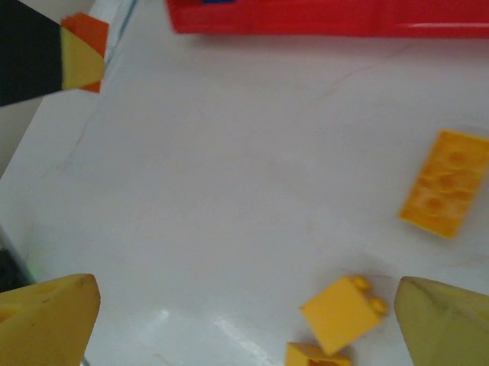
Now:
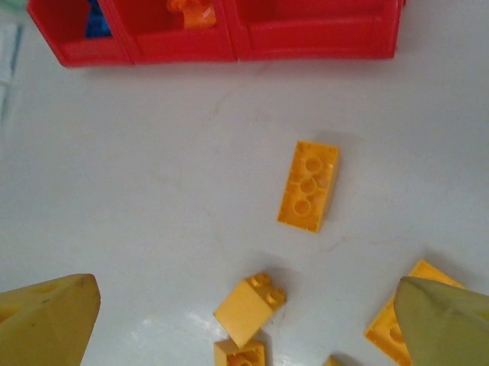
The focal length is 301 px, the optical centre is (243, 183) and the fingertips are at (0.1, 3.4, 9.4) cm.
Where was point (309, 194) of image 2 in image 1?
[446, 193]
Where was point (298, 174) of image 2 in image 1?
[435, 168]
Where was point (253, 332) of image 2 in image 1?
[351, 339]
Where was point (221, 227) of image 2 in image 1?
[316, 216]
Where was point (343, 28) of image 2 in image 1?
out of view
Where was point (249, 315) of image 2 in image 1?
[349, 317]
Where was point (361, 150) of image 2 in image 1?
out of view
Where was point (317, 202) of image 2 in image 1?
[456, 203]
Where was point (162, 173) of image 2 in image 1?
[253, 149]
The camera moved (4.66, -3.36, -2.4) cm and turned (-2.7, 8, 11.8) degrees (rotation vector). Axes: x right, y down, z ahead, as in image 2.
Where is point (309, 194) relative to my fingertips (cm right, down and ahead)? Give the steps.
In image 1: (446, 193)
Lens distortion: small
With the camera's turn undone = (446, 193) rotated by (2.7, -8, -11.8) degrees = (387, 144)
Parallax in x = 387 - 309 = 78 px
Pixels from centre = 387 - 243 = 144 px
Depth = (focal length * move right - pixels from centre * move ahead) / parallax = (301 * 4.66 - 144 * (-2.4)) / 78 = (1402.66 - (-345.6)) / 78 = 1748.26 / 78 = 22.4 cm
Right of the camera = (x - centre x) * depth / focal length = (309 - 243) * 22.4 / 301 = 4.9 cm
Down from the camera = (y - centre y) * depth / focal length = (194 - 183) * 22.4 / 301 = 0.8 cm
Offset = (right, down, depth) - fingertips = (4.9, 0.8, 22.4) - (0.1, 3.4, 9.4) = (4.8, -2.6, 13.0) cm
Between the fingers? no
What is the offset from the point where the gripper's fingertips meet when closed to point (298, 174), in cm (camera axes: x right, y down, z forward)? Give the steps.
In image 1: (435, 168)
Lens distortion: small
With the camera's turn undone = (435, 168) rotated by (2.7, -8, -11.8) degrees = (374, 123)
Parallax in x = 374 - 298 = 76 px
Pixels from centre = 374 - 243 = 131 px
Depth = (focal length * move right - pixels from centre * move ahead) / parallax = (301 * 4.66 - 131 * (-2.4)) / 76 = (1402.66 - (-314.4)) / 76 = 1717.06 / 76 = 22.6 cm
Right of the camera = (x - centre x) * depth / focal length = (298 - 243) * 22.6 / 301 = 4.1 cm
Down from the camera = (y - centre y) * depth / focal length = (174 - 183) * 22.6 / 301 = -0.7 cm
Offset = (right, down, depth) - fingertips = (4.1, -0.7, 22.6) - (0.1, 3.4, 9.4) = (4.0, -4.1, 13.2) cm
Between the fingers? no
